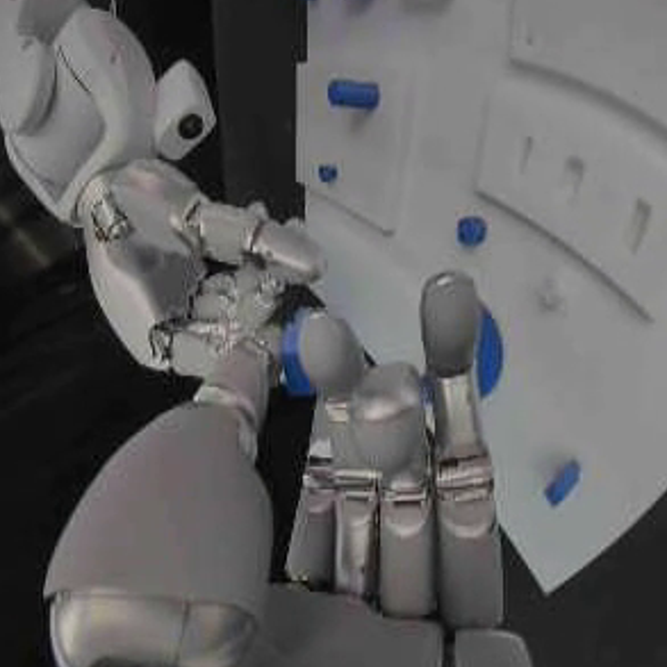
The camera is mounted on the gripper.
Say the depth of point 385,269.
0.280 m
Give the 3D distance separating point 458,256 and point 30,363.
1.446 m
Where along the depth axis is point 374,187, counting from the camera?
0.249 m
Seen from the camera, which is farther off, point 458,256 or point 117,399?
point 117,399
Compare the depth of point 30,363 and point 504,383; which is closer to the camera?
point 504,383
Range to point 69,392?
0.781 m
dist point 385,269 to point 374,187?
0.060 m
